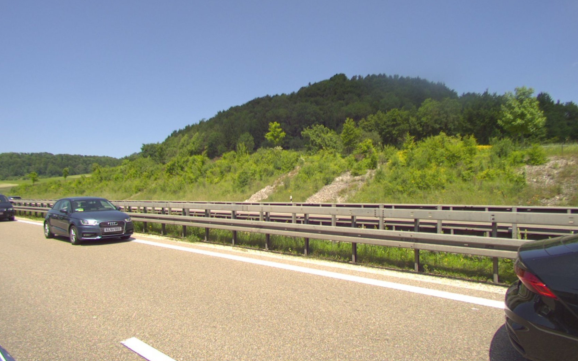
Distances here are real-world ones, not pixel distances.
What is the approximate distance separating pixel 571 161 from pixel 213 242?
99.9 ft

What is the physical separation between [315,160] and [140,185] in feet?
119

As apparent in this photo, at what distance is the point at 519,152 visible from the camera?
29.9 m

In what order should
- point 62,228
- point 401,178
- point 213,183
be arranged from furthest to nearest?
1. point 213,183
2. point 401,178
3. point 62,228

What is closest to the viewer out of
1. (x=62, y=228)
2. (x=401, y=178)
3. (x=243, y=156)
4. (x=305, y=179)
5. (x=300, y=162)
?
(x=62, y=228)

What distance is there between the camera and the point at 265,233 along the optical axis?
8.71 m

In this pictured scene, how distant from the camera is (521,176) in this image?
26645 millimetres

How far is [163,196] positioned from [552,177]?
1895 inches

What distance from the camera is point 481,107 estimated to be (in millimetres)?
75104

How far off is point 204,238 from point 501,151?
31.0 meters

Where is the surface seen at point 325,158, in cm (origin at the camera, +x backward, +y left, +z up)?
(-4535, -476, 281)

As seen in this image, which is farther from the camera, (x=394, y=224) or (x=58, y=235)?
(x=58, y=235)

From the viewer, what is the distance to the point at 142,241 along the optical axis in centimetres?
1048

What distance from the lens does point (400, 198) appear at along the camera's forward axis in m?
29.7

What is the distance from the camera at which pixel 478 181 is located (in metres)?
28.8

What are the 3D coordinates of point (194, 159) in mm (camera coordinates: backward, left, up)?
(-64056, 17878, 3922)

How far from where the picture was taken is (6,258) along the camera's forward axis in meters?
7.82

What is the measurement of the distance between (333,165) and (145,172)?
4627cm

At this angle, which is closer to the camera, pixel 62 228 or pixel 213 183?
pixel 62 228

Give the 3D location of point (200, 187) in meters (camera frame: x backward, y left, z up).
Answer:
(-52.96, 13.85, -1.02)

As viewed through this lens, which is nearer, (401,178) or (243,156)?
(401,178)

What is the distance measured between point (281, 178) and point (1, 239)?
119 feet

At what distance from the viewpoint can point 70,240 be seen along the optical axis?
10008mm
